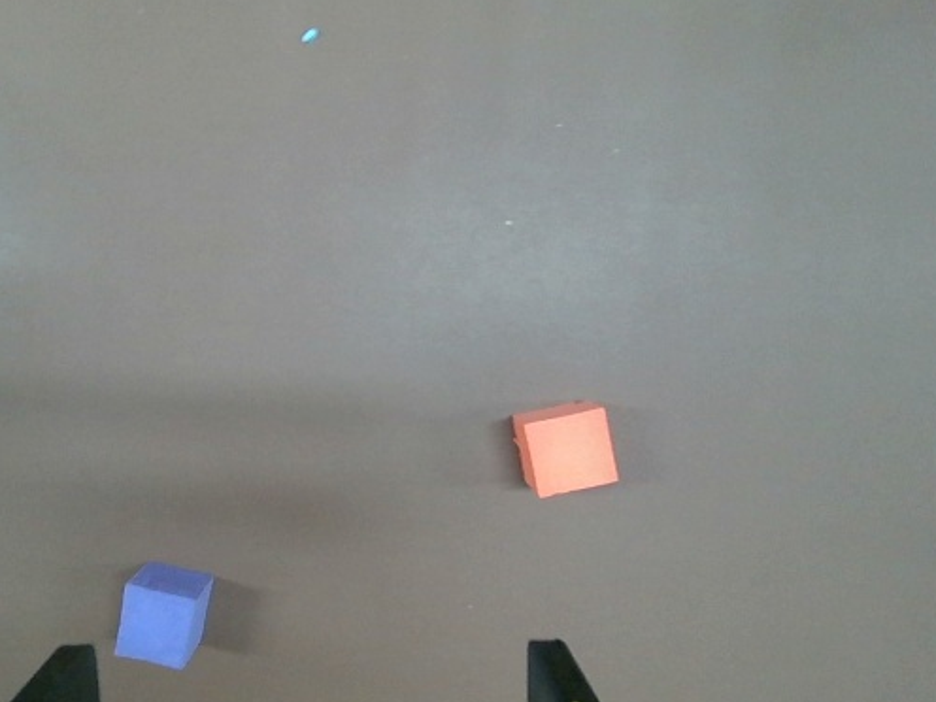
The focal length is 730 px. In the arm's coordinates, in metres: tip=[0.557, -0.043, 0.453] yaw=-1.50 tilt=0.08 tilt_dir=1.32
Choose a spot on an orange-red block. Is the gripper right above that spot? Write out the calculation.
Orange-red block: pixel (567, 448)
Spot straight below the gripper: (387, 407)
Offset right in the image ≈ 0.138 m
Offset up in the image ≈ -0.025 m
Image right, in the arm's axes = (cos(yaw), sin(yaw)) = (cos(-1.50), sin(-1.50)) = (0.071, -0.997)
Image up, in the arm's axes = (-sin(yaw), cos(yaw)) = (0.997, 0.071)
Move = offset right × image right + offset up × image up = 0.138 × (0.071, -0.997) + (-0.025) × (0.997, 0.071) = (-0.015, -0.139) m
Goal = tip + move = (0.557, -0.043) + (-0.015, -0.139) = (0.542, -0.182) m
Length of the move = √((-0.015)² + (-0.139)²) = 0.140 m
Lined up (within 0.02 m)? 0.140 ≥ 0.02, so no
